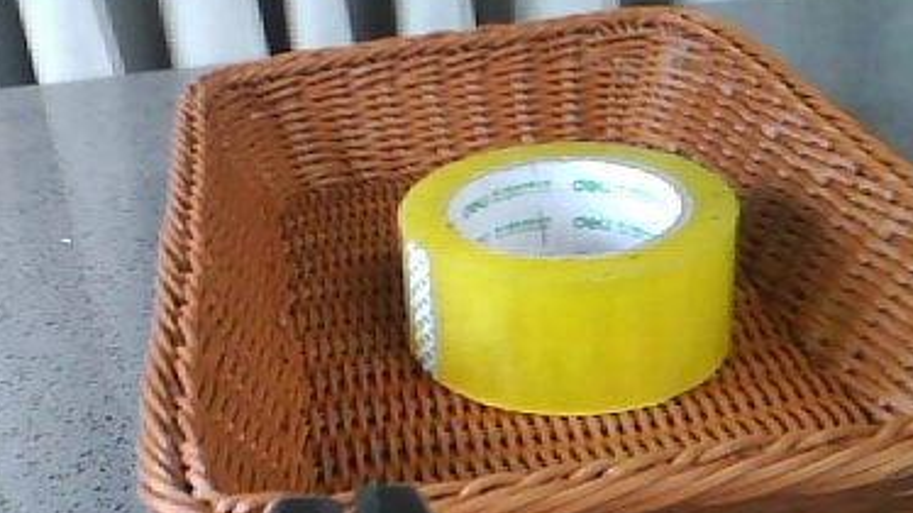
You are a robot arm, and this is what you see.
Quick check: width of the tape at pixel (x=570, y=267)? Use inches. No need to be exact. roughly 4 in
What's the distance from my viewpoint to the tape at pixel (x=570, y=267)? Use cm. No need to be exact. Roughly 36 cm from the viewpoint.
